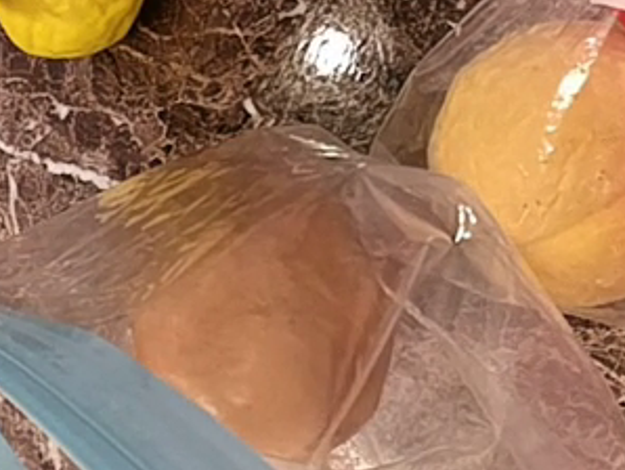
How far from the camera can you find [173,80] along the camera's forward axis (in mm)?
277

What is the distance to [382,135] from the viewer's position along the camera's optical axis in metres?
0.243

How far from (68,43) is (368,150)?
118 mm

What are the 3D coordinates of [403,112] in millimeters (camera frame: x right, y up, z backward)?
(31, 41, -239)

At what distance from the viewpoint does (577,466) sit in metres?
0.218

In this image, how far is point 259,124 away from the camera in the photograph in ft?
0.863

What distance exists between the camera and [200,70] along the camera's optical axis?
0.273m

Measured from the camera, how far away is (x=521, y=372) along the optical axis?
220 millimetres

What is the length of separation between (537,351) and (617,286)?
5.8 centimetres

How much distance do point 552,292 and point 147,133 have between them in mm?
176

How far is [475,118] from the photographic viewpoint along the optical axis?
0.166 metres

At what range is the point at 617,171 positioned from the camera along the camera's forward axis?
0.148 metres

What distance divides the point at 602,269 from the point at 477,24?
0.103m

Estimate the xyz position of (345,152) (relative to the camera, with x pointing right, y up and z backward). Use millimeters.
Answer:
(11, 28, -242)

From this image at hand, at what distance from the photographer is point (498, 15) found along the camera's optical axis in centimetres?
22.3

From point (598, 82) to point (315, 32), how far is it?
130 millimetres

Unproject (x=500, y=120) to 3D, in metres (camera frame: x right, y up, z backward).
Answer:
(0.043, 0.026, -0.160)

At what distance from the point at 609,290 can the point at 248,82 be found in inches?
6.15
